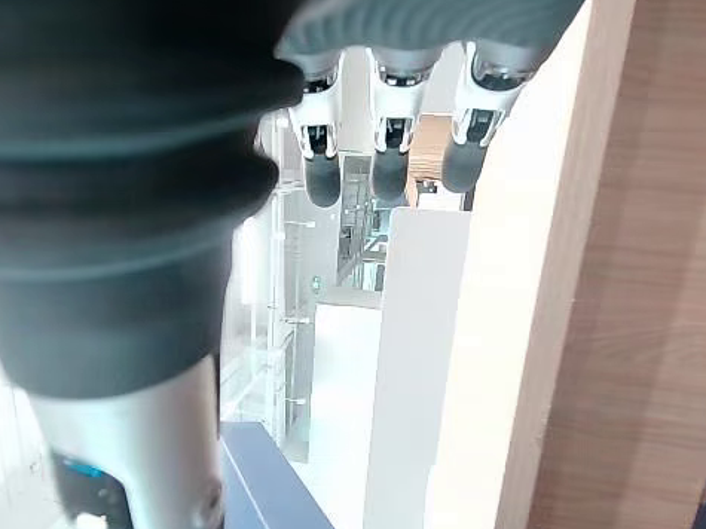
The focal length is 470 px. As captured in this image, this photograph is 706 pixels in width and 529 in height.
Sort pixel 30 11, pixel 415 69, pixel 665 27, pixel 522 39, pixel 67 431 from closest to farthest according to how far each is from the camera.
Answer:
pixel 30 11 < pixel 67 431 < pixel 522 39 < pixel 415 69 < pixel 665 27

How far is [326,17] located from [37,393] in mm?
75

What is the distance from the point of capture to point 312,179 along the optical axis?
0.206 m

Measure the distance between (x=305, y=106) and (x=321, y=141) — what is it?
0.022 metres

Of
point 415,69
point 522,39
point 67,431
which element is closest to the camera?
point 67,431

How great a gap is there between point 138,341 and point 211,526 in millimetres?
43

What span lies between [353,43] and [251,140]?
0.111 ft

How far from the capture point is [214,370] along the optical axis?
8.1 cm

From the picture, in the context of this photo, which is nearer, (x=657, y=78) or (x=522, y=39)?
(x=522, y=39)

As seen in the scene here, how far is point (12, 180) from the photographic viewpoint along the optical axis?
0.051 metres

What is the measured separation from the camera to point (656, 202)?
1.699ft

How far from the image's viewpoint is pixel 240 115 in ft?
0.202

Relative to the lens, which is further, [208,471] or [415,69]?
[415,69]

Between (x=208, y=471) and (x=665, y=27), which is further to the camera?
(x=665, y=27)

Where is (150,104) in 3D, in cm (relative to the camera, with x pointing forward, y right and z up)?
(5.0, -2.2, 1.7)

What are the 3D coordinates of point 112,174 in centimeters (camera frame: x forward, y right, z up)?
(5.4, -2.8, 1.1)

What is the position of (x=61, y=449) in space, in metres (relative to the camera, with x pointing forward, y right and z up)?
(0.069, -0.048, -0.030)

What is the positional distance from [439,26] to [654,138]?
49.9 cm

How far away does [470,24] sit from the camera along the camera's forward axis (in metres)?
0.089

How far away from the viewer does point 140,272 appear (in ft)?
0.200

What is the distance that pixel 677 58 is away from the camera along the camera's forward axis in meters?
0.482

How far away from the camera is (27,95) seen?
46 millimetres
